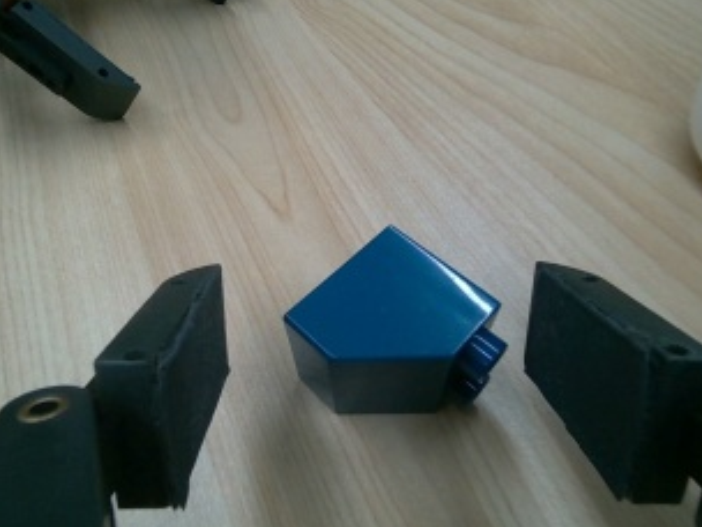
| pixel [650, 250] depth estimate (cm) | 14.1 |
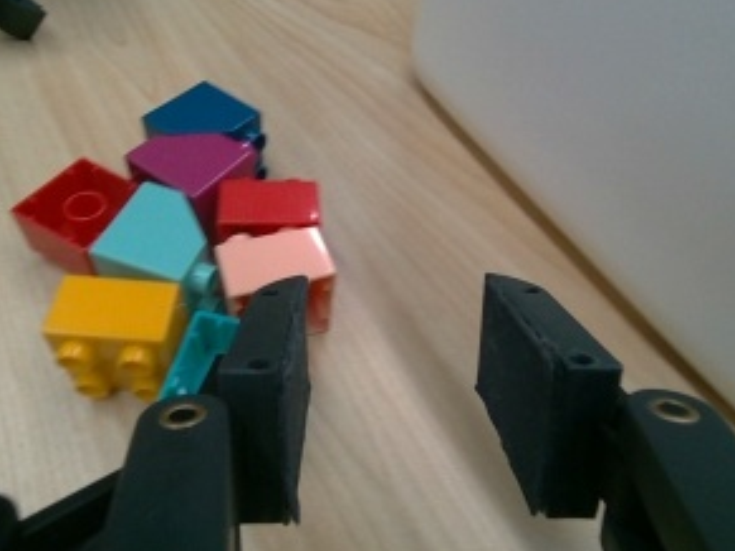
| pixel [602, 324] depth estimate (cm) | 19.8 |
